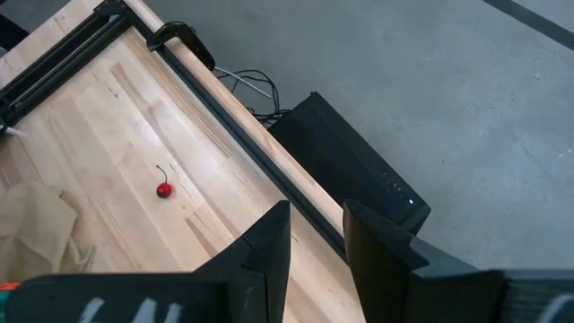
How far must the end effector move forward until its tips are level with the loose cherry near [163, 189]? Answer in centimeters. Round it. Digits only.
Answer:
32
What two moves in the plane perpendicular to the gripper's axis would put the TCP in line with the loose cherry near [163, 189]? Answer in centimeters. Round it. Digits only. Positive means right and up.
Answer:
[-21, -14]
